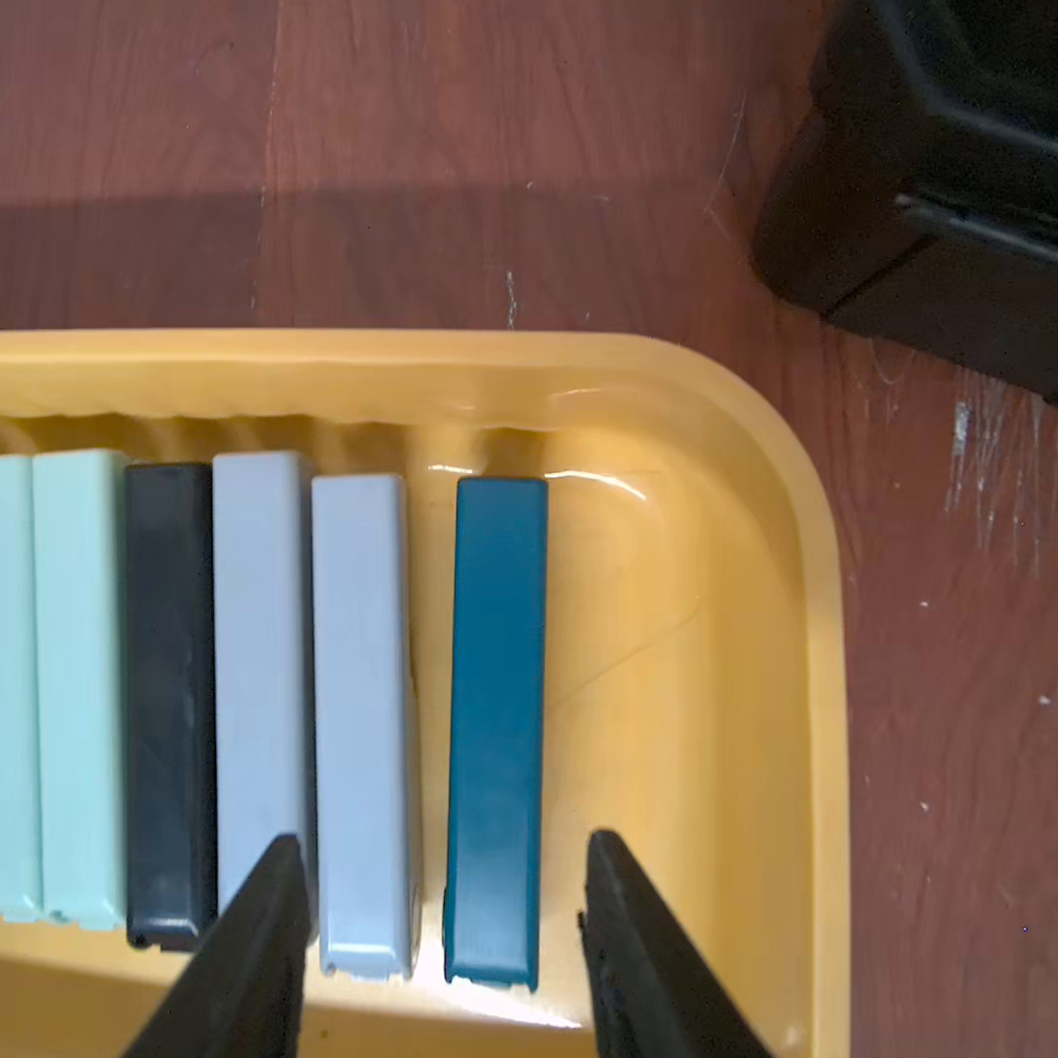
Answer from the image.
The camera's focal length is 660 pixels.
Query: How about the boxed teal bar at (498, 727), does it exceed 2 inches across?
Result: No
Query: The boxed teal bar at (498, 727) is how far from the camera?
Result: Depth: 7.6 inches.
